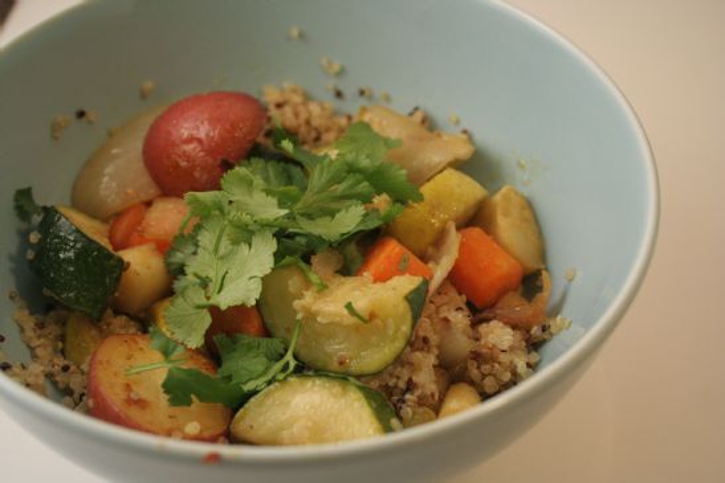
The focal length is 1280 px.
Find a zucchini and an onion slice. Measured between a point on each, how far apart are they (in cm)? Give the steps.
Zucchini: pixel (343, 318), depth ≈ 30.5 cm
Onion slice: pixel (418, 143), depth ≈ 36.9 cm
Offset across the image ≈ 5.1 cm
Depth offset = 36.9 − 30.5 = 6.4 cm
Straight-line distance = √(offset across the image² + depth offset²) = √(5.1² + 6.4²) = 8.2 cm
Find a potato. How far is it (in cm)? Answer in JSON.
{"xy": [149, 392], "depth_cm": 30.4}
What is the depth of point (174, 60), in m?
0.391
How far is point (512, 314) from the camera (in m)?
0.334
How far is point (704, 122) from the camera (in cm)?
42.3
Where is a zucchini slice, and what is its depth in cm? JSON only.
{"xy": [313, 413], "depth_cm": 29.3}
